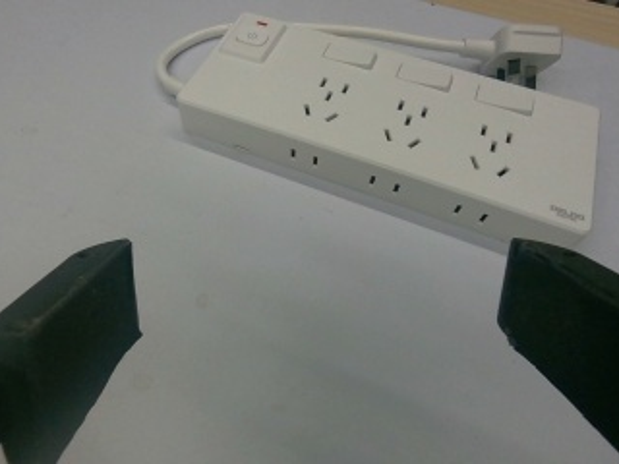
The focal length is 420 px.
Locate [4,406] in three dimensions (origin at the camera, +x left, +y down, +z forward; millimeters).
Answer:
(44, 26, 58)

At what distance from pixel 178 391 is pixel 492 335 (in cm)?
13.9

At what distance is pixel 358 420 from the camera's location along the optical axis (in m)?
0.171

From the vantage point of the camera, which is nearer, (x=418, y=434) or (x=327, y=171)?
(x=418, y=434)

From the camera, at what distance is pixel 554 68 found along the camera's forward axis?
0.286 meters

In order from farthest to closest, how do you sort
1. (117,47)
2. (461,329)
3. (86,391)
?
(117,47) > (461,329) > (86,391)

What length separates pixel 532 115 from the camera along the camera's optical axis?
9.00 inches

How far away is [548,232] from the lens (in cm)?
20.2

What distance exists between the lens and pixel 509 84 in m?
0.240

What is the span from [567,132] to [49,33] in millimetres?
331

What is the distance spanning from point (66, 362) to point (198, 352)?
11.8cm

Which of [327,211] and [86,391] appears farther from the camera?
[327,211]

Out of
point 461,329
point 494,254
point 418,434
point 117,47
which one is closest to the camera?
point 418,434

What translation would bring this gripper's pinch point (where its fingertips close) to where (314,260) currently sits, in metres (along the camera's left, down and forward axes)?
(-0.002, 0.007, 0.093)

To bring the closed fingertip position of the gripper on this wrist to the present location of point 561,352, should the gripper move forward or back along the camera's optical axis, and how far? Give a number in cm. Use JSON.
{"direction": "back", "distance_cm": 3.1}

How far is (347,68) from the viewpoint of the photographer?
239 mm

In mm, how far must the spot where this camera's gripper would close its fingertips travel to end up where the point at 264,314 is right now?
86

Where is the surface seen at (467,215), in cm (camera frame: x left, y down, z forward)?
(-7.7, -0.8, 21.3)

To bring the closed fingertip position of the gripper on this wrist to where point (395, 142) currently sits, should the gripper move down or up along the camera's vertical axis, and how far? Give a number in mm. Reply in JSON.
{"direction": "up", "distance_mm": 51}

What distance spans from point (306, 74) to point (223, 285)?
12.6 centimetres

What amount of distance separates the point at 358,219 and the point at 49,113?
0.196 meters

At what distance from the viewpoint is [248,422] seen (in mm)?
167

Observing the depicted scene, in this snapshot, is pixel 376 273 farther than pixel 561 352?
Yes

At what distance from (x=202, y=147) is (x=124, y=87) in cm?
7.3

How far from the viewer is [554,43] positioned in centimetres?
24.7

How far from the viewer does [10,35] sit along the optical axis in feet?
0.911

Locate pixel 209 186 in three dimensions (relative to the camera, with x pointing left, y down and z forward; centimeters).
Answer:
(5.4, -2.5, 22.4)
